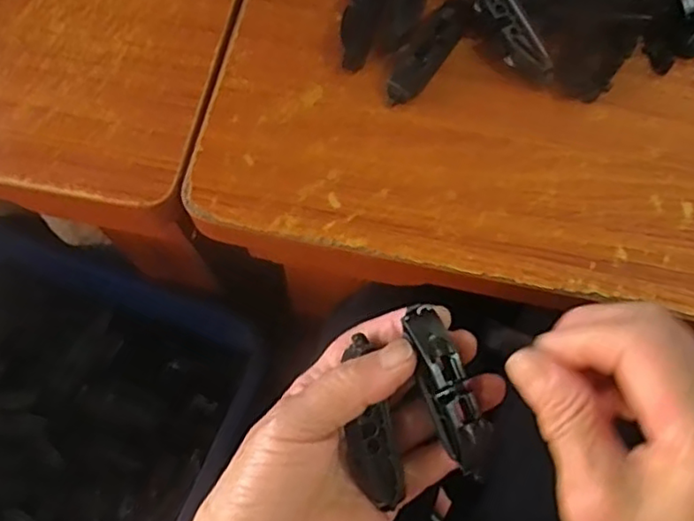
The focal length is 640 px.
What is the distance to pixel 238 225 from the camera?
0.341 metres

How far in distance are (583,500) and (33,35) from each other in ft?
1.263

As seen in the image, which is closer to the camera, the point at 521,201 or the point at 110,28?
the point at 521,201

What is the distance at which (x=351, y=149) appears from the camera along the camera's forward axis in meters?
0.360

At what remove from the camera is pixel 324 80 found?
1.229 ft

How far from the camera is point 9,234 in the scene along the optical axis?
687 mm

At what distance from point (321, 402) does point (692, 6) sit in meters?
0.327

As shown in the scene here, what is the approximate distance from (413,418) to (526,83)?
8.04 inches

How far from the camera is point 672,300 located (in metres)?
0.333

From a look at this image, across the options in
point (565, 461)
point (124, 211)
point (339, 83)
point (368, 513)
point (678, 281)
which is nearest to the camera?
point (565, 461)

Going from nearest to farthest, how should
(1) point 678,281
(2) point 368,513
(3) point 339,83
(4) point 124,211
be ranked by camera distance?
(2) point 368,513 → (1) point 678,281 → (3) point 339,83 → (4) point 124,211

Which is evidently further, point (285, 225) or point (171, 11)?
point (171, 11)

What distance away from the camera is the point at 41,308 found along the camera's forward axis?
0.713 metres

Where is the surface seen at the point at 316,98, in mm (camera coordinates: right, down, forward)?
(-18, -94, 371)

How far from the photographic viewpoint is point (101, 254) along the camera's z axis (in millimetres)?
701

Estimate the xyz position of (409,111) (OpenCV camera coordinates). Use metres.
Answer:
(0.037, -0.087, 0.369)

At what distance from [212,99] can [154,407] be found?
465mm

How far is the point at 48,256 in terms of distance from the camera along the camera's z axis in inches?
27.40

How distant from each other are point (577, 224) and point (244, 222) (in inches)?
7.09

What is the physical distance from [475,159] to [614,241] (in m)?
0.088

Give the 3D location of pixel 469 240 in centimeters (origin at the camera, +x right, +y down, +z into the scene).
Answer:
(6.6, -1.1, 34.3)

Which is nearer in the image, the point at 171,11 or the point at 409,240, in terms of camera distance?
the point at 409,240

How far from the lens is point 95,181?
1.156 feet
